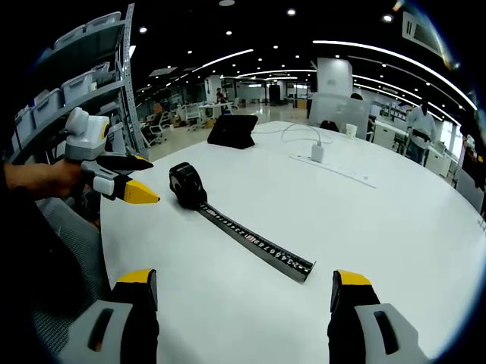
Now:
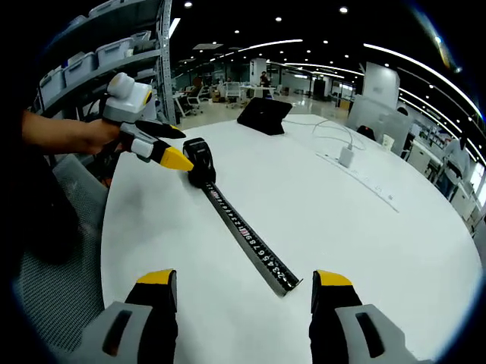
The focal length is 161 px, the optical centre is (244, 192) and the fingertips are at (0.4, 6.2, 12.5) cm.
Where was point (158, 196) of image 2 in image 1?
[155, 226]
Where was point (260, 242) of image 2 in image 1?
[268, 243]
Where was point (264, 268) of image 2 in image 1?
[279, 263]
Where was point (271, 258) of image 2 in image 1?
[282, 254]
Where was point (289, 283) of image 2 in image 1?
[305, 269]
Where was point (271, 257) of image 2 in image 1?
[282, 252]
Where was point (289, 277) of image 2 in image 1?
[304, 264]
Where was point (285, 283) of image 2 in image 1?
[301, 270]
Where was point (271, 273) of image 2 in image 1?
[287, 265]
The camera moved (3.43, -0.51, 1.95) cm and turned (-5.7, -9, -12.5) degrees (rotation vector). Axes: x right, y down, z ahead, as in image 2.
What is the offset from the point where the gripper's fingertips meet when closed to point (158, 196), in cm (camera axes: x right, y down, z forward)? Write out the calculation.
In image 1: (155, 226)
Lens distortion: too large to triangulate
Estimated depth: about 29.2 cm
Right of the camera: about -17.5 cm
Down from the camera: about 0.8 cm
From the fingertips = (right, down, depth) - fingertips = (-17.5, 0.8, 29.2) - (0.4, 6.2, 12.5) = (-17.9, -5.4, 16.7) cm
Between the fingers? no
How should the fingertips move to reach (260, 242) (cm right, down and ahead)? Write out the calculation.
In image 1: (268, 243)
Lens distortion: small
With the camera's turn undone = (268, 243) rotated by (5.7, 9, 12.5) degrees = (283, 234)
Parallax in x = 283 - 260 = 23 px
Pixels from centre = 283 - 244 = 39 px
Depth = (focal length * move right - pixels from centre * move ahead) / parallax = (161 * 3.43 - 39 * 1.95) / 23 = (552.23 - 76.05) / 23 = 476.18 / 23 = 20.7 cm
Right of the camera: about 2.1 cm
Down from the camera: about 6.6 cm
From the fingertips = (right, down, depth) - fingertips = (2.1, 6.6, 20.7) - (0.4, 6.2, 12.5) = (1.7, 0.4, 8.2) cm
Between the fingers? no
